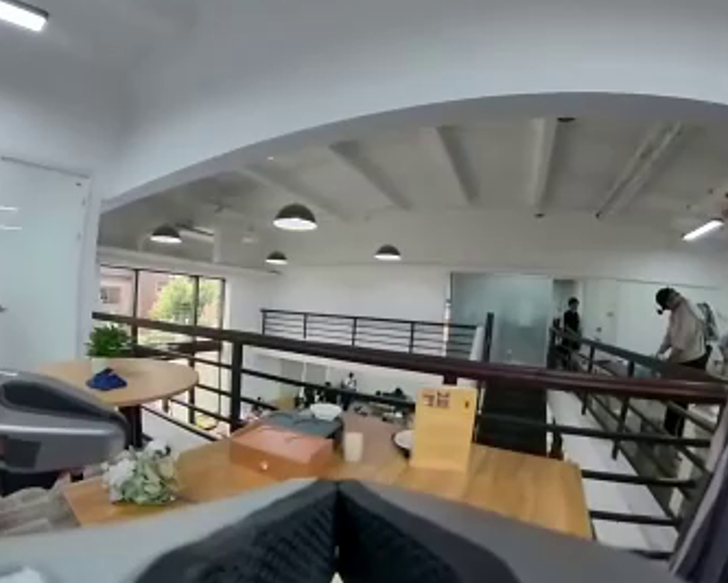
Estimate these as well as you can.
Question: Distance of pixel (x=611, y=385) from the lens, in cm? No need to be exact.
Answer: Approximately 109cm.

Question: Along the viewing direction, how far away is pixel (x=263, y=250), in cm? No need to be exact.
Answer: About 723cm from the camera.

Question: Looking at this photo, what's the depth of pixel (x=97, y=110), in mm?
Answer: About 2508mm.

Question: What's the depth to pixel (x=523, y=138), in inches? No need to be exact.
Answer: Close to 163in.

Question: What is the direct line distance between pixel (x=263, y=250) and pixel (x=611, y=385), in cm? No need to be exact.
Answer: Roughly 707cm in a straight line.

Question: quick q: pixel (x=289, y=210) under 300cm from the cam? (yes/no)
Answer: no

